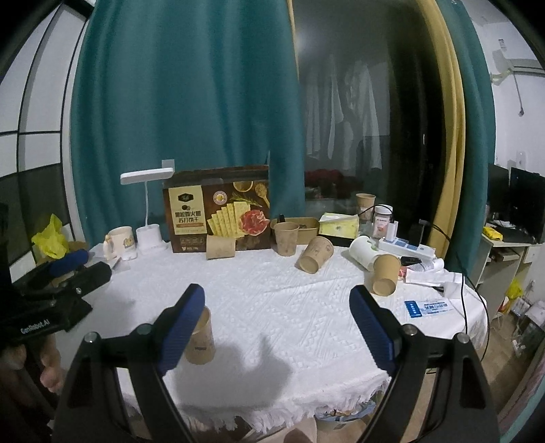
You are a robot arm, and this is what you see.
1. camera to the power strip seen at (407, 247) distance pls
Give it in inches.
Roughly 21.4 inches
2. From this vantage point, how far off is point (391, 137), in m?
Roughly 1.090 metres
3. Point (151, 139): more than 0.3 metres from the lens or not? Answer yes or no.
Yes
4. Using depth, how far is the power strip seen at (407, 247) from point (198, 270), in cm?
Roughly 61.2 centimetres
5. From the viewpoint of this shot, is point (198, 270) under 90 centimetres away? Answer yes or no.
Yes
